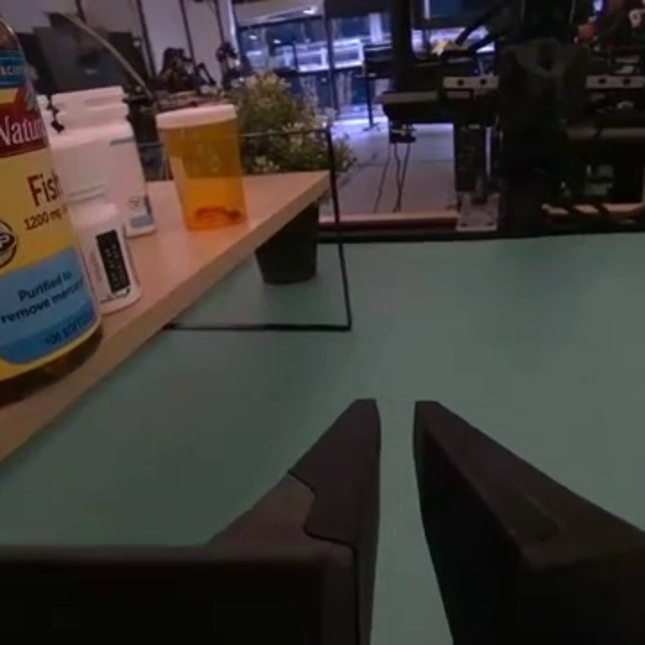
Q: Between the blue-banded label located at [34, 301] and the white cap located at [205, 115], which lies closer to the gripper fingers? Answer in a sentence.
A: It's the blue-banded label.
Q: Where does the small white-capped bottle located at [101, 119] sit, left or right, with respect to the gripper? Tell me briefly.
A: Left, as far as I can tell.
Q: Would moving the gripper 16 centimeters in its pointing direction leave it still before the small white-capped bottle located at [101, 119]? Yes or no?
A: yes
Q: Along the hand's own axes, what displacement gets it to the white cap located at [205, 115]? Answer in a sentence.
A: It's 9.0 centimeters to the left, 5.6 centimeters up and 25.3 centimeters forward in the gripper's frame.
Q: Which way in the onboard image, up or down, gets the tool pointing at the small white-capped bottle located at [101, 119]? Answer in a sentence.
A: It's up.
